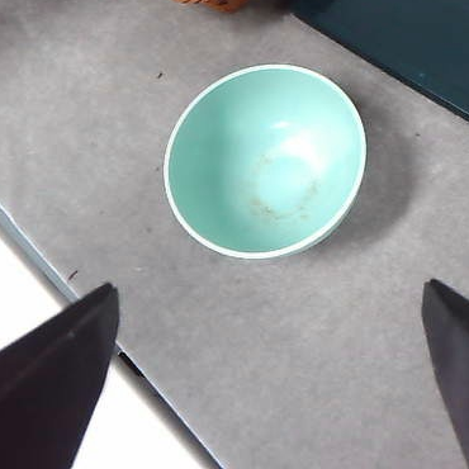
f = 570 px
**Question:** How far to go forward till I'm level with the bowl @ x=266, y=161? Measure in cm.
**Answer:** 25.3

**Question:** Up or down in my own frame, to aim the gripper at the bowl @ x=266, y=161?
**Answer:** down

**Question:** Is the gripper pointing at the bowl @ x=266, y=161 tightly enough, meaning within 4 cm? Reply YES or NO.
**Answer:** NO

